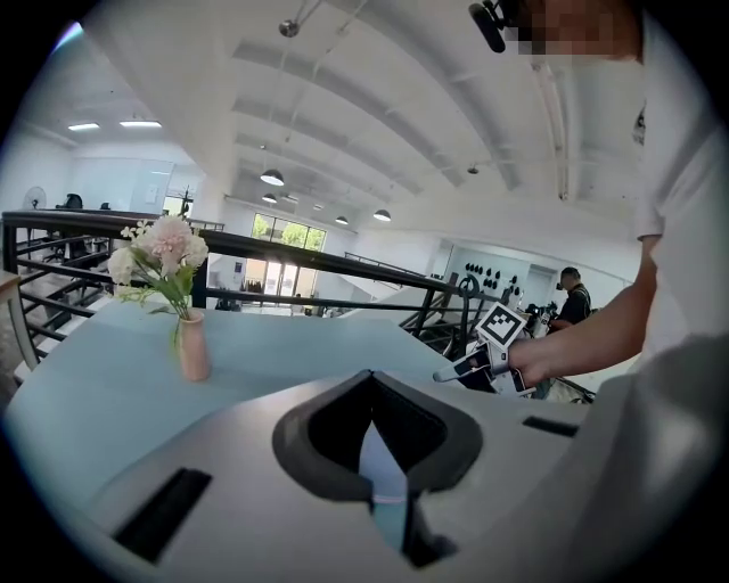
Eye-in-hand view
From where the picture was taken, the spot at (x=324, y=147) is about 12 ft away.
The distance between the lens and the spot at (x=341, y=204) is 21 ft.
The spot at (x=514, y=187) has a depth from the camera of 10 ft.
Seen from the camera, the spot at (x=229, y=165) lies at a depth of 12 ft.
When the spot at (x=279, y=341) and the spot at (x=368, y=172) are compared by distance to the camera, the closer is the spot at (x=279, y=341).
